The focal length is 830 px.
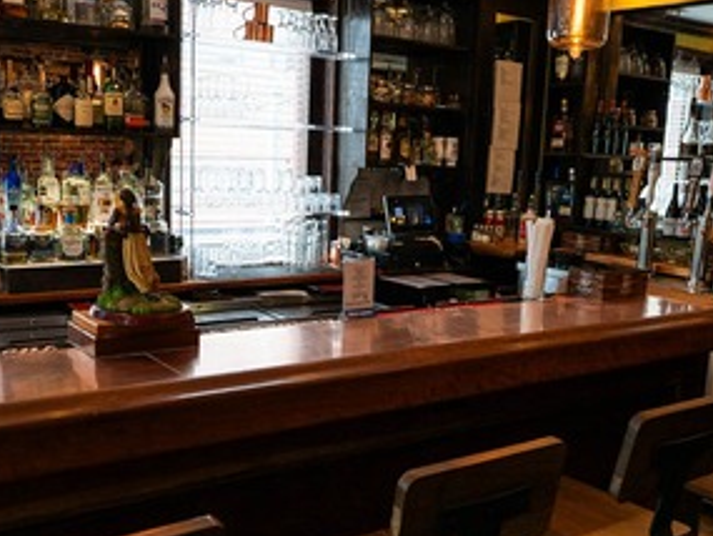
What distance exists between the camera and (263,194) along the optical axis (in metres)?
5.16

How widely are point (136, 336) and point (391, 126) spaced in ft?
12.4

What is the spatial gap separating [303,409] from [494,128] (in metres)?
4.31

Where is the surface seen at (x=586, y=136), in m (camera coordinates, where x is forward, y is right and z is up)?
(5.89, 1.63, 0.93)

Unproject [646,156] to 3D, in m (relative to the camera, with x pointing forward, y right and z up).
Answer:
(5.33, 1.86, 0.71)

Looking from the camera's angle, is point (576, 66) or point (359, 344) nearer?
point (359, 344)

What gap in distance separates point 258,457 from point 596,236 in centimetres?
443

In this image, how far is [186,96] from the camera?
15.3 ft

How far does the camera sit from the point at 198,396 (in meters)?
1.45

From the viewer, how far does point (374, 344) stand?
71.8 inches

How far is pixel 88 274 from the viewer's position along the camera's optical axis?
380 cm

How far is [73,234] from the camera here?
3.88 meters

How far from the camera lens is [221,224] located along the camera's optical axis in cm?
503

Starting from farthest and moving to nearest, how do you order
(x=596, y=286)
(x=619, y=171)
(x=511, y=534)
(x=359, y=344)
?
1. (x=619, y=171)
2. (x=596, y=286)
3. (x=359, y=344)
4. (x=511, y=534)

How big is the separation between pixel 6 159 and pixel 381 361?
3.05m

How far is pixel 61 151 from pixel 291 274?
1.34 metres

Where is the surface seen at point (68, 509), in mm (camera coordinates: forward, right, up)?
(1508, -523, -439)

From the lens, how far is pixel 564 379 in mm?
2189

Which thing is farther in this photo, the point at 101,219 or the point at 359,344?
the point at 101,219

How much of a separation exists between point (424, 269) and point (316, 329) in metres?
3.13

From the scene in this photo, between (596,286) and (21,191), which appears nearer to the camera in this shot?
(596,286)

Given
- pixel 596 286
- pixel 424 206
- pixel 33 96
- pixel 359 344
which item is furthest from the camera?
pixel 424 206

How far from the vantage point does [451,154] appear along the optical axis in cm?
549
